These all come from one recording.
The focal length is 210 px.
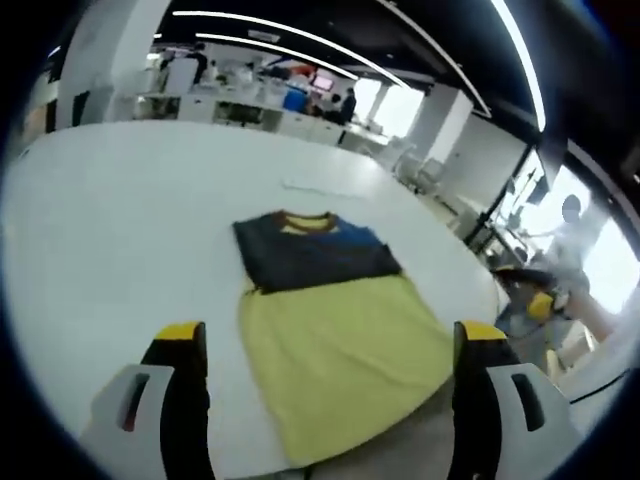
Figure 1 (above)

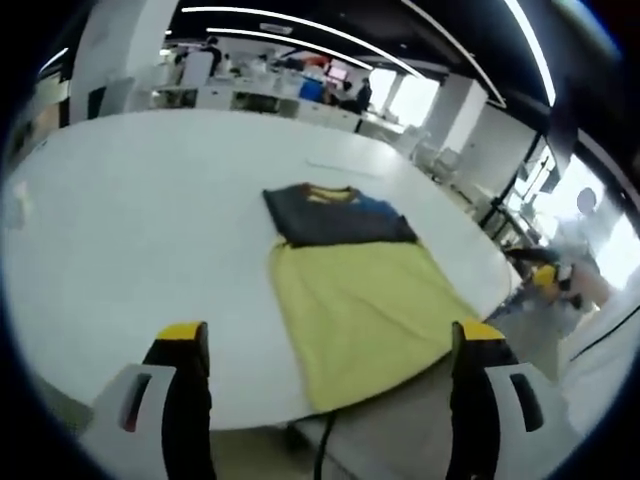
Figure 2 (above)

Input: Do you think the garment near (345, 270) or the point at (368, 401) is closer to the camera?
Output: The point at (368, 401).
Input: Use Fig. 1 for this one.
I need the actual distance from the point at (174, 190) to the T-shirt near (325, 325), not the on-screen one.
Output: 41 cm.
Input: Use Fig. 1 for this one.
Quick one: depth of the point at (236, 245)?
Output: 34 cm.
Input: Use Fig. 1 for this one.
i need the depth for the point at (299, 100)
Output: 212 cm.
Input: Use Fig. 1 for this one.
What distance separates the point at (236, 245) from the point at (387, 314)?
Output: 28 cm.
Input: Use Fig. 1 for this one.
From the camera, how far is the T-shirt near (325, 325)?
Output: 28 cm.
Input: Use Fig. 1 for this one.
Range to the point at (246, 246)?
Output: 33 cm.
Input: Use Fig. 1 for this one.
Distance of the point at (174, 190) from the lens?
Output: 37 cm.
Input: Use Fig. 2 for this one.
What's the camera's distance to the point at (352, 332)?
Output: 25 cm.
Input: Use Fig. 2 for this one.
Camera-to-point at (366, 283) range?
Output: 32 cm.
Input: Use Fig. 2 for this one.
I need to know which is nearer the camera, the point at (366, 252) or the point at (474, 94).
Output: The point at (366, 252).
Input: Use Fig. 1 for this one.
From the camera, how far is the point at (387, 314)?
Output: 34 cm.
